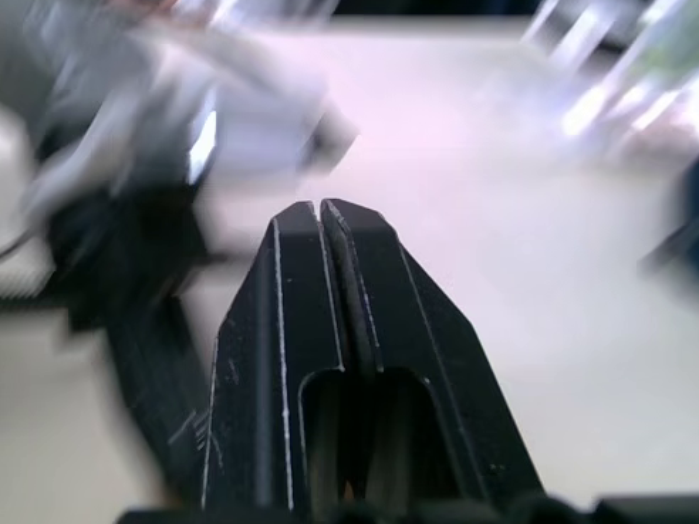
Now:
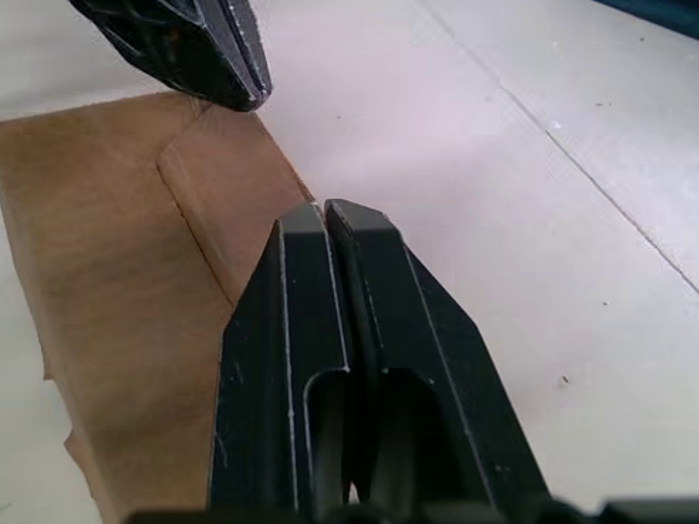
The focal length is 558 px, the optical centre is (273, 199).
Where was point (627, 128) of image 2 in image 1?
out of view
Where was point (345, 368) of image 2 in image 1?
on the gripper
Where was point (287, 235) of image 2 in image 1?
on the gripper
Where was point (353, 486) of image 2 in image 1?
on the gripper
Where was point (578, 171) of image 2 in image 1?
out of view
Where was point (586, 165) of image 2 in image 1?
out of view
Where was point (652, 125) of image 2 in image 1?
out of view
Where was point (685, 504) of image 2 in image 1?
on the gripper
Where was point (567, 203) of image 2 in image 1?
out of view
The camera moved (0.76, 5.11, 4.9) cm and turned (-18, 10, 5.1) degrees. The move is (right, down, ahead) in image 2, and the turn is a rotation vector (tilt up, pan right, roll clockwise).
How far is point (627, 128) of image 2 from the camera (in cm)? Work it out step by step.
In image 1: out of view, so can't triangulate
Depth by eye ≈ 27.1 cm
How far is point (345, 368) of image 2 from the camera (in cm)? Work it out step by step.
In image 1: it moves with the camera, so can't triangulate
Depth by eye ≈ 6.0 cm
